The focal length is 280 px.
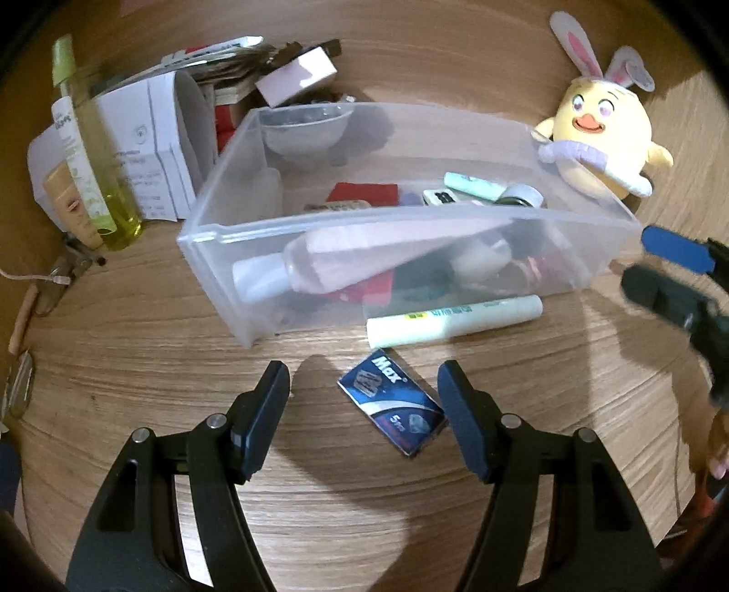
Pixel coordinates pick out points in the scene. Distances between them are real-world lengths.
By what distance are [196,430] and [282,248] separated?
6.5 centimetres

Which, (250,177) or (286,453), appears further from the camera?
(250,177)

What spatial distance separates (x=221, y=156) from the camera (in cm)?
11.3

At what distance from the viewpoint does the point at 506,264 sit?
0.409ft

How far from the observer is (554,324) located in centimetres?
15.4

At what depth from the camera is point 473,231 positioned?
10.1cm

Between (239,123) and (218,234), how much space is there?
7.82 inches

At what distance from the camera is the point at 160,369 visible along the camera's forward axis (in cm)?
12.5

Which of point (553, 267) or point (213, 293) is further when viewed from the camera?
point (553, 267)

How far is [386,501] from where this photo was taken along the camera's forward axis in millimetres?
95

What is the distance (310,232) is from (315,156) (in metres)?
0.163

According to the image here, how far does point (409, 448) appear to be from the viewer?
0.344 ft

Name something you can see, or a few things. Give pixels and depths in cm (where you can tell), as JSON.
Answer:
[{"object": "white tube", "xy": [318, 269], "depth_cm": 10.3}, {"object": "clear plastic bin", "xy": [455, 223]}, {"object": "yellow-green bottle", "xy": [95, 154]}, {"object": "pale green tube", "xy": [455, 318], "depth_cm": 13.8}]

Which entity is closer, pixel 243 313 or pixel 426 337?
pixel 243 313

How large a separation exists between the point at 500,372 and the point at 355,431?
3.24 inches

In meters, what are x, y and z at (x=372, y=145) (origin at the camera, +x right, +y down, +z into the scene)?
(0.006, -0.127, 0.213)

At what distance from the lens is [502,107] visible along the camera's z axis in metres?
0.291

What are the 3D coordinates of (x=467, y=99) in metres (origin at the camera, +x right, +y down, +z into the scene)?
(0.136, -0.257, 0.286)
